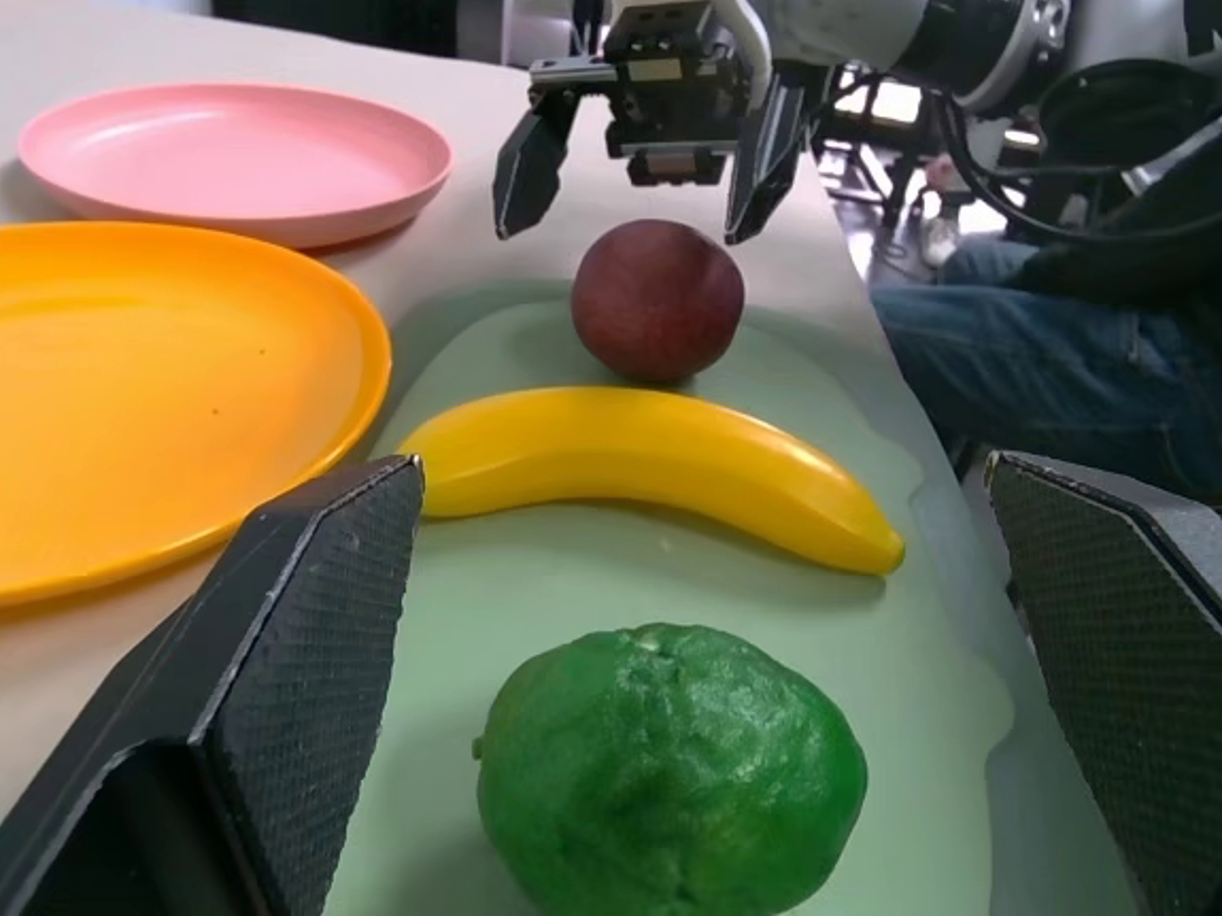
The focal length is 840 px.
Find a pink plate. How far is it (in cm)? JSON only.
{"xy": [294, 166], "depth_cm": 45.7}
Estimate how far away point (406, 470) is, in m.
0.099
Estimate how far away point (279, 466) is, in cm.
24.3
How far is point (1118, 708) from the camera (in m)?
0.075
